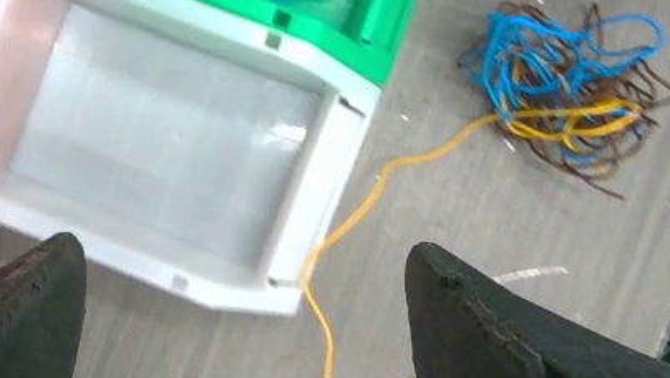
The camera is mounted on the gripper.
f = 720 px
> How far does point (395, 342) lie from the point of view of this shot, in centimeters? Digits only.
39.3
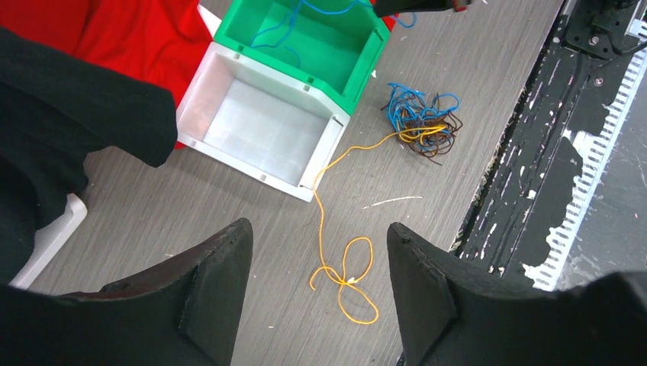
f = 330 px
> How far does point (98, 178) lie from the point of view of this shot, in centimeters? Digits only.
45.0
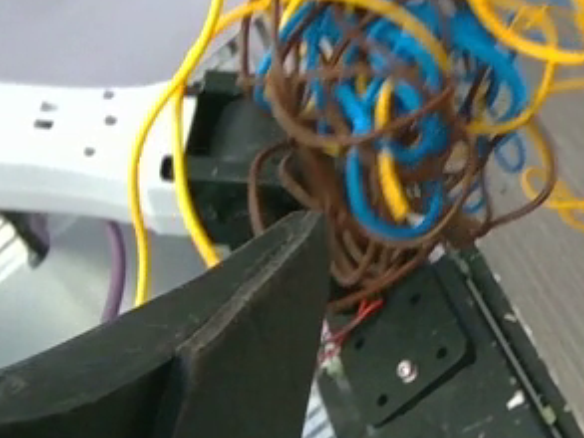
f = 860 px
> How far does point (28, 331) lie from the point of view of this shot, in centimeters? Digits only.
73.4
